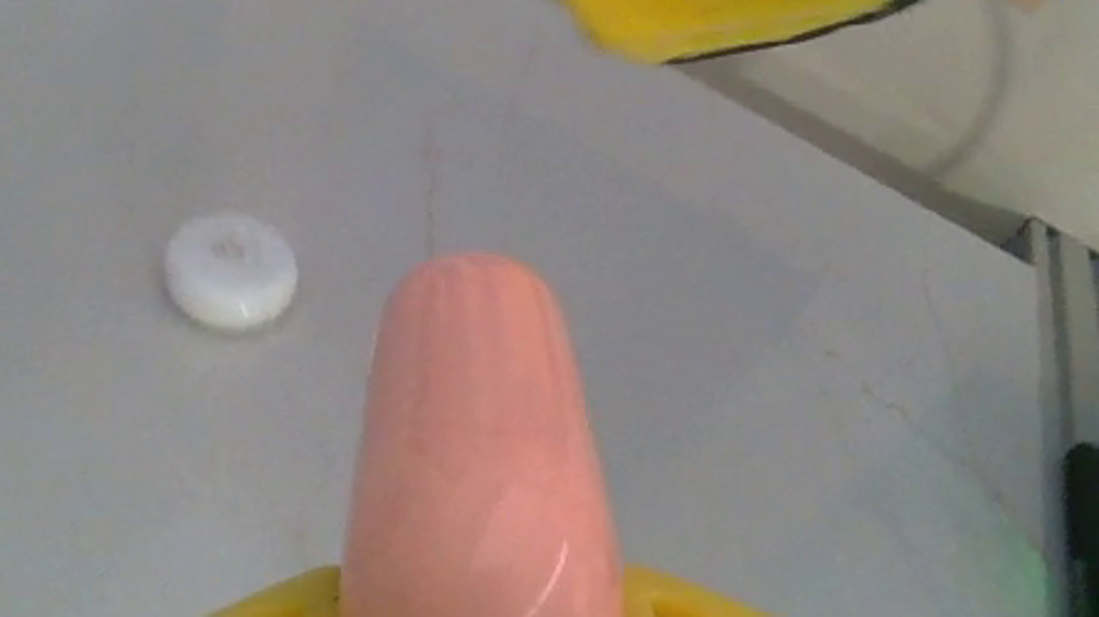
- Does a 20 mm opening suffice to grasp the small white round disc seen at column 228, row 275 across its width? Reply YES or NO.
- NO
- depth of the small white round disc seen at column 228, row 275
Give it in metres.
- approximately 0.350 m
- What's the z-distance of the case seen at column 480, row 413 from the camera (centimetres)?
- approximately 7.8 cm
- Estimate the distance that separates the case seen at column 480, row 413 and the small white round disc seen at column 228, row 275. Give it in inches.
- approximately 11.2 in
